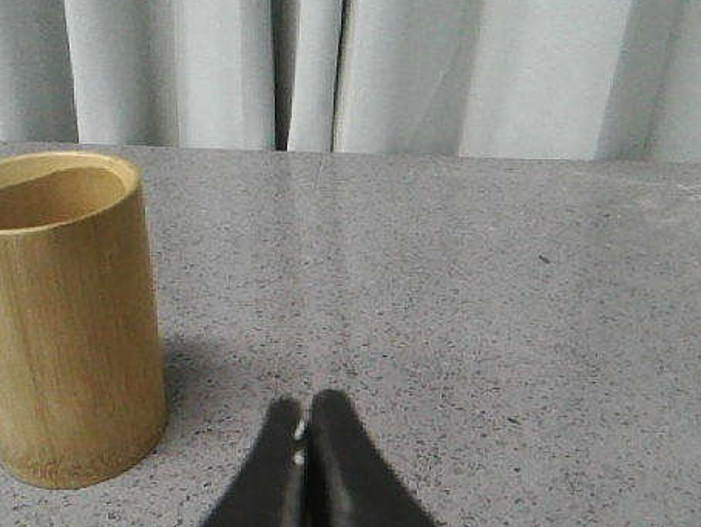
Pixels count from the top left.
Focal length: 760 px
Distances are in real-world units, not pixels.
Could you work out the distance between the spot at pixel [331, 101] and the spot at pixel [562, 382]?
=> 0.363 meters
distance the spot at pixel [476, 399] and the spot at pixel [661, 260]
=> 0.212 meters
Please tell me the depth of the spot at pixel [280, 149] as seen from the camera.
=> 0.716 meters
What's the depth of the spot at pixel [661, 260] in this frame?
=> 0.533 meters
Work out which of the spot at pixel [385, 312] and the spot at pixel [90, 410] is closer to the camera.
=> the spot at pixel [90, 410]
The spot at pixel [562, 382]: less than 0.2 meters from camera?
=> no
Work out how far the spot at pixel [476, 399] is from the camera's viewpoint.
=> 0.397 meters
